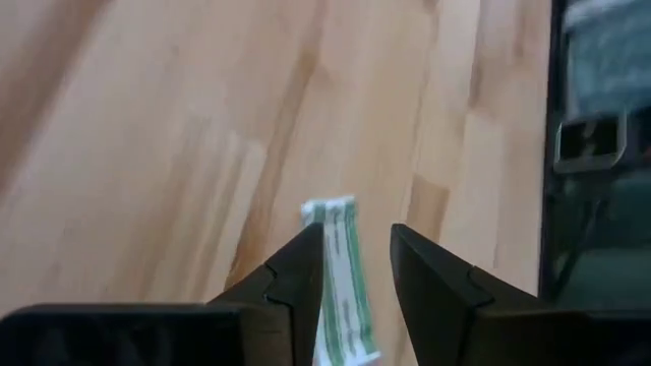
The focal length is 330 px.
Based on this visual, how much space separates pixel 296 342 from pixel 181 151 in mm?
117

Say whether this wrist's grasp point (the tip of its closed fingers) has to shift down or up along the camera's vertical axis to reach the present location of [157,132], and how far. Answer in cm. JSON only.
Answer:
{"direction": "up", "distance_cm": 4.3}

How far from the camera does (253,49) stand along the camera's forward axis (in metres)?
0.178

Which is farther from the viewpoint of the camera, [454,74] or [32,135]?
[454,74]

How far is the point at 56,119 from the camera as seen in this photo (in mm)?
133

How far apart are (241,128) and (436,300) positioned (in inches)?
5.12

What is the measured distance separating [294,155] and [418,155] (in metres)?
0.090

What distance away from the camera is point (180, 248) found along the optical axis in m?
0.146

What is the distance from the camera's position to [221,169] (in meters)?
0.160

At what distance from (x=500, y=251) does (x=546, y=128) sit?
0.439 ft

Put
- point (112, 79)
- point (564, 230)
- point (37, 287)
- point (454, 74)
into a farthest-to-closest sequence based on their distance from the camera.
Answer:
point (564, 230), point (454, 74), point (112, 79), point (37, 287)

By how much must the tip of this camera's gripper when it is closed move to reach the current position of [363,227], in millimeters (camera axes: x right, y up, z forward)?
(11, -5, 84)

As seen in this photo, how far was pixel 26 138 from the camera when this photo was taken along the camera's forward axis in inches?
5.02

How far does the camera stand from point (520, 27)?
0.310m

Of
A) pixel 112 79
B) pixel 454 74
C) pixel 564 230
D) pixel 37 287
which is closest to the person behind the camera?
pixel 37 287

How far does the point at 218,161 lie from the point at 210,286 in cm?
5.9

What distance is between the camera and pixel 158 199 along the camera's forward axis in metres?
0.146

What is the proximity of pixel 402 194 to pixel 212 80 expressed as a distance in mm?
129

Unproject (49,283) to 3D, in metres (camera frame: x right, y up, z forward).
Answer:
(-0.106, -0.037, 0.124)

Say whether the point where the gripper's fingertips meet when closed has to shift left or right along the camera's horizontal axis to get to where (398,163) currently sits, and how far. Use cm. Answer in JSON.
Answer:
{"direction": "right", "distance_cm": 3.5}

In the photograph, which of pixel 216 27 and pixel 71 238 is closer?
pixel 71 238

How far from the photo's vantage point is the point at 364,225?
0.194 m

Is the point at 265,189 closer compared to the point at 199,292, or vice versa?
the point at 199,292

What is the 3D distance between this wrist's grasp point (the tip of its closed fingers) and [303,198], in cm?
7.3

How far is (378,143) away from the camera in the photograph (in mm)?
208

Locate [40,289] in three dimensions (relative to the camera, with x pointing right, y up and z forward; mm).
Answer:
(-108, -39, 122)

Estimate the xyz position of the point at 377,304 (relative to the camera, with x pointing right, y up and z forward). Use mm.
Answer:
(29, -68, 189)
